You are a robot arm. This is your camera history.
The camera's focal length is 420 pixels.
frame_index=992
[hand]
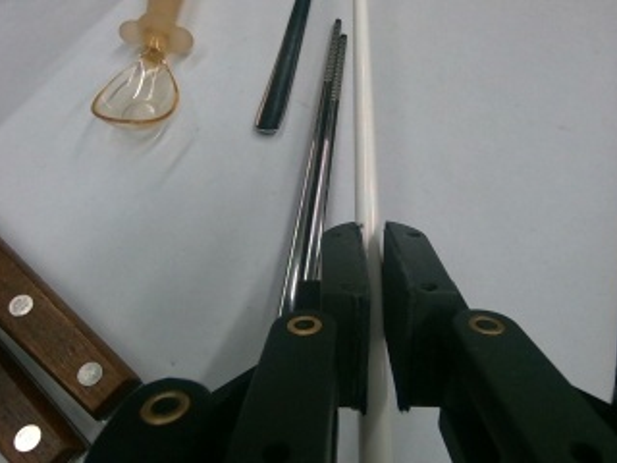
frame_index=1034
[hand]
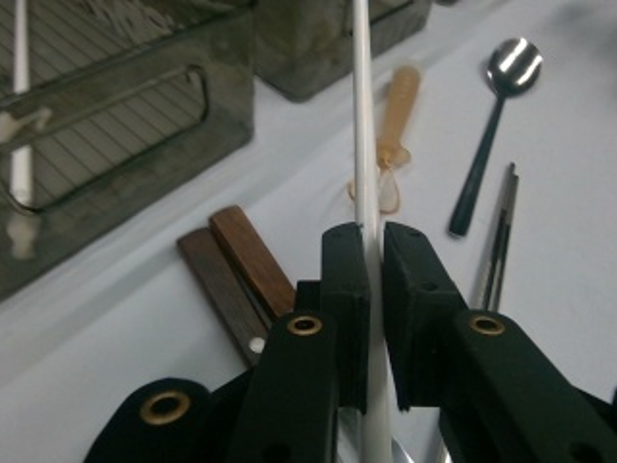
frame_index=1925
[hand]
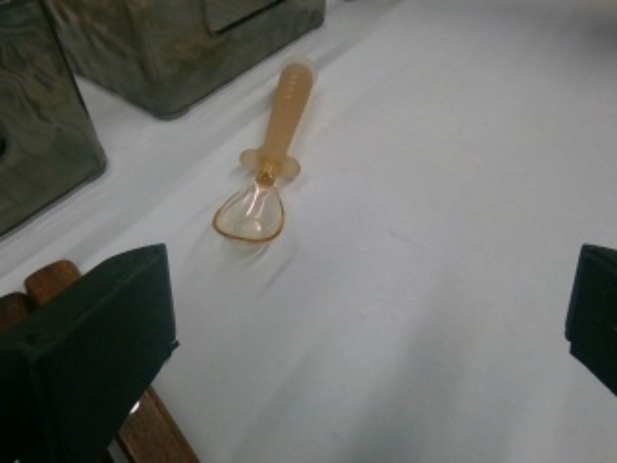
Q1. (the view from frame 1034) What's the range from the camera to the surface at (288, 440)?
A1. It's about 4.7 cm away.

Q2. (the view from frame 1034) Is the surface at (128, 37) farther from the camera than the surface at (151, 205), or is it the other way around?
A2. The surface at (128, 37), it's more distant.

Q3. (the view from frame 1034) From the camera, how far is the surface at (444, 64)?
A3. I'd say 30.3 cm.

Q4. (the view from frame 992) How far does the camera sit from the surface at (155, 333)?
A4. 12.5 cm, roughly.

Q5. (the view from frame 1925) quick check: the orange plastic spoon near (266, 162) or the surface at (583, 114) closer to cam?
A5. The orange plastic spoon near (266, 162) is closer.

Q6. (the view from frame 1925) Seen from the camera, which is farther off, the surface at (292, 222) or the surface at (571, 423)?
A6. The surface at (292, 222) sits farther back.

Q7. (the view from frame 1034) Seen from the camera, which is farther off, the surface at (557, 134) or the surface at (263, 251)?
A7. That's the surface at (557, 134).

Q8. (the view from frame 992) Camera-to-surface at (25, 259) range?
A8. I'd say 13.3 cm.

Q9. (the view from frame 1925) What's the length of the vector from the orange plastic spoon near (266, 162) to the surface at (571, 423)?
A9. Roughly 15.3 cm in a straight line.

